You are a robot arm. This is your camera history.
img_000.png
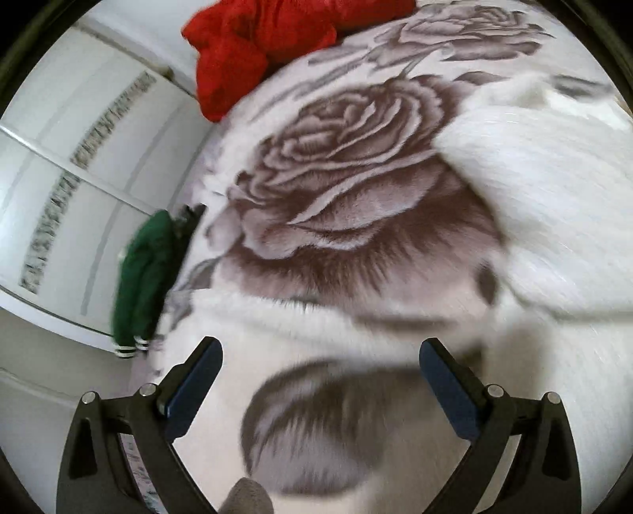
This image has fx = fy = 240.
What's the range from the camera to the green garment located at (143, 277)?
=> 438mm
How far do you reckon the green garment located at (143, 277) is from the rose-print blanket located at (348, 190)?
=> 466mm
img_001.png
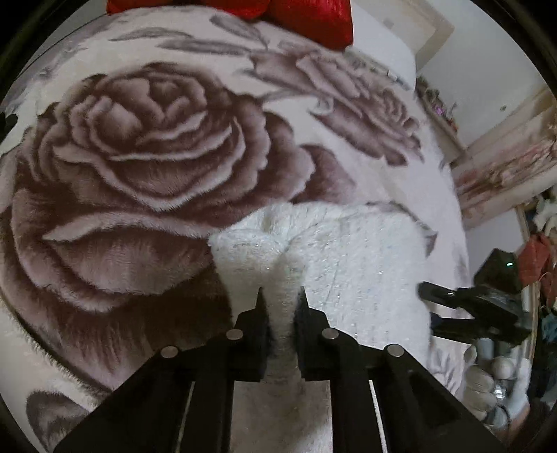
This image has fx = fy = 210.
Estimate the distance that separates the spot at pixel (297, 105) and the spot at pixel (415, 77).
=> 958mm
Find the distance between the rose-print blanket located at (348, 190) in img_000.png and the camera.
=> 264mm
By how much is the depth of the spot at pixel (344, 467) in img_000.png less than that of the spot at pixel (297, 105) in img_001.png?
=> 169mm
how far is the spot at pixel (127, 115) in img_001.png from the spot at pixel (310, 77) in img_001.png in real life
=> 377mm
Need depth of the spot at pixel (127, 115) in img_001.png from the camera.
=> 190mm
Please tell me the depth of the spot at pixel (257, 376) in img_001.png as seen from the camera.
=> 65mm
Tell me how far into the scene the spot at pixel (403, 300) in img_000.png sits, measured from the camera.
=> 183mm
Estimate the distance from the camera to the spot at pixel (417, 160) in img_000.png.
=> 229mm
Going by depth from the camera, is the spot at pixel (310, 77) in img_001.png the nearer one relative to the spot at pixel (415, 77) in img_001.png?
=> yes
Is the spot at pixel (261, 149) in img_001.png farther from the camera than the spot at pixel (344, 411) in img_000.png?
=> yes
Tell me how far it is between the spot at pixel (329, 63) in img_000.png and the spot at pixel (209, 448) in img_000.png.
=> 866mm
